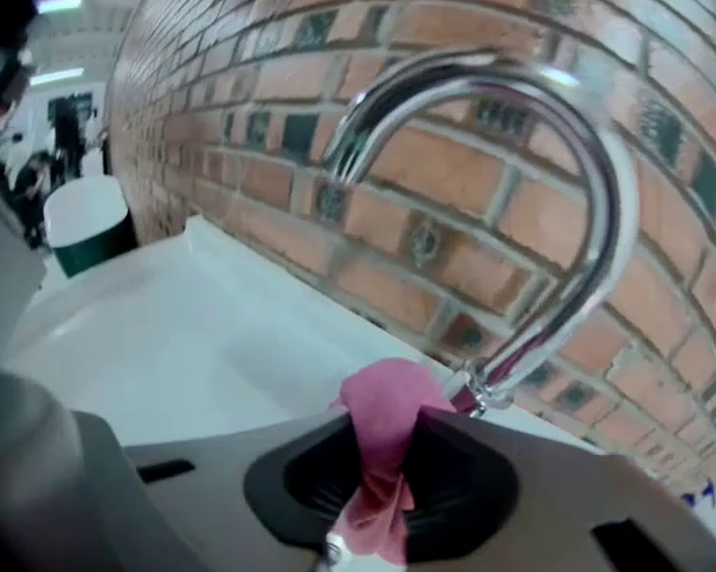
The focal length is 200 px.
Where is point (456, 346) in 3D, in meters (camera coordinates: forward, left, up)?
(0.188, -0.100, -0.062)

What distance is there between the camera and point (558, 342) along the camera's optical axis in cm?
7.1

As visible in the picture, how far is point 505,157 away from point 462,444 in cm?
17.4

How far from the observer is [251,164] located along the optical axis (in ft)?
0.779

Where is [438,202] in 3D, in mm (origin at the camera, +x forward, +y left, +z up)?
(149, -63, 67)

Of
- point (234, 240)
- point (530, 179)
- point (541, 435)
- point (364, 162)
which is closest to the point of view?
point (364, 162)

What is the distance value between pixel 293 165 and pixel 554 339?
266 millimetres

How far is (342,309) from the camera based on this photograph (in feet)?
0.805

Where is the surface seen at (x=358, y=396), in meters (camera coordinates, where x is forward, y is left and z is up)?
(0.083, 0.001, -0.049)

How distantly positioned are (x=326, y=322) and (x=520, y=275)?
0.203 m

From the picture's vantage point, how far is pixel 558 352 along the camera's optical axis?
13.1cm

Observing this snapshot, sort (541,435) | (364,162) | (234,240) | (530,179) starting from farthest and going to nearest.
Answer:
(234,240) → (541,435) → (530,179) → (364,162)

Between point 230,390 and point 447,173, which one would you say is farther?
point 230,390

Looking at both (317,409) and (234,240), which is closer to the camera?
(317,409)

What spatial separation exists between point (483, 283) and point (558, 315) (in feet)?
0.280

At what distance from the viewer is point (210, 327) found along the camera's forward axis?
8.87 inches

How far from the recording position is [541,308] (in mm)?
80

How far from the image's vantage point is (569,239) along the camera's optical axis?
0.339ft

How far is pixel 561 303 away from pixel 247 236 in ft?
1.177

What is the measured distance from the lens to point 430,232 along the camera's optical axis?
0.529ft

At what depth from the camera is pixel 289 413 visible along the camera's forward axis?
0.570 feet

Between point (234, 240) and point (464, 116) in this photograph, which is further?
point (234, 240)

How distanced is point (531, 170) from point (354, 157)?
0.415 feet
